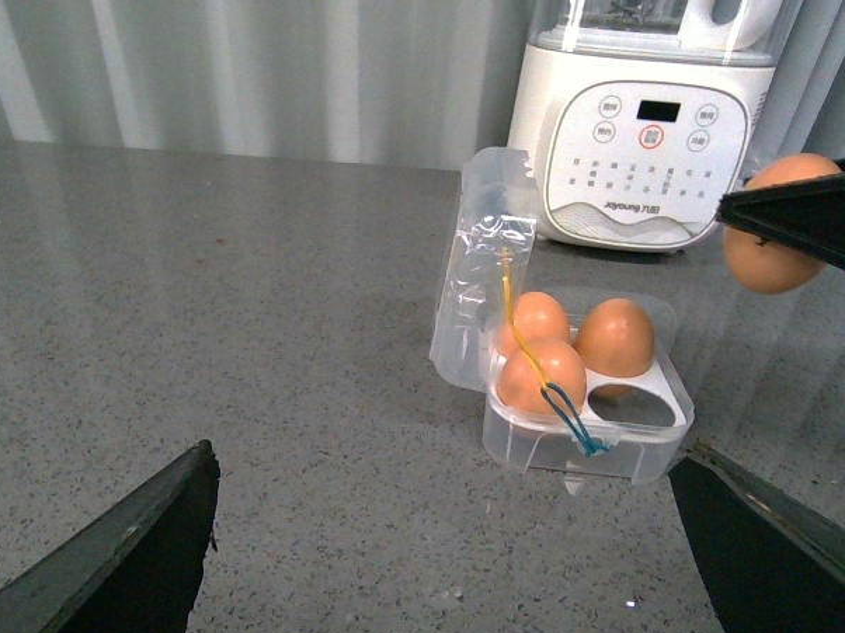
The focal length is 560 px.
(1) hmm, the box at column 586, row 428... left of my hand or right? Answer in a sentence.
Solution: Horizontally, the box at column 586, row 428 is offset from the gripper to the right.
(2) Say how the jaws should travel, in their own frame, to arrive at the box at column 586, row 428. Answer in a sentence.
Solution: In the gripper frame, the offset from the fingertips to the box at column 586, row 428 is 8.3 centimetres right, 10.0 centimetres down and 13.6 centimetres forward.
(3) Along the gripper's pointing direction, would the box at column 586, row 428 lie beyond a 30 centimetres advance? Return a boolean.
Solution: false
